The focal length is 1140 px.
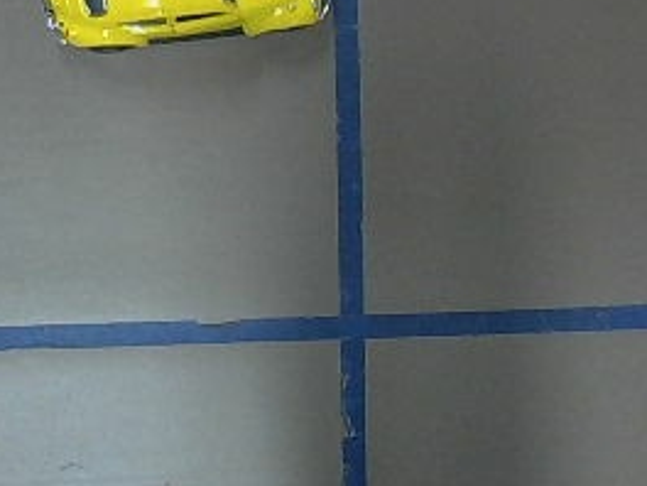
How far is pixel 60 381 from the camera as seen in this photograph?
46.3 centimetres

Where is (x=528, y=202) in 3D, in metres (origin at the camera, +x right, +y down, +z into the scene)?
(0.083, -0.016, 0.473)

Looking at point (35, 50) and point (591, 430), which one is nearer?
point (35, 50)

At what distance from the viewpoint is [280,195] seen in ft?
1.52

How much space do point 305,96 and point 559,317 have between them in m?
0.14

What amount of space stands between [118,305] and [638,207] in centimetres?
21.6

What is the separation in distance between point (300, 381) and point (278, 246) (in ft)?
0.19

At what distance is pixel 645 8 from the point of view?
0.47 m

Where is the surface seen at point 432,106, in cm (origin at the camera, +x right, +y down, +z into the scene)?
(4.4, -5.5, 46.7)

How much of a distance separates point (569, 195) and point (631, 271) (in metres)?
0.04

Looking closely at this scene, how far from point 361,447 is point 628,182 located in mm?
154

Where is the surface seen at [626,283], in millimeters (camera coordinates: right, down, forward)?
(124, 17, 479)

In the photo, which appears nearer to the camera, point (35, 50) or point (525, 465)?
point (35, 50)

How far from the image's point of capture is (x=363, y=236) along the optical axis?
0.47 metres

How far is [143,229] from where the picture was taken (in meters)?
0.46

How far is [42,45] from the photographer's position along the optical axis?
452 millimetres

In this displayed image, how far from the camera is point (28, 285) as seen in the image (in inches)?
18.05

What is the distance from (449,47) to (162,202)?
5.17 inches

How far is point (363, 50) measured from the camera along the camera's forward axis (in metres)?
0.46

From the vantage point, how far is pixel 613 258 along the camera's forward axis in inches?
18.83
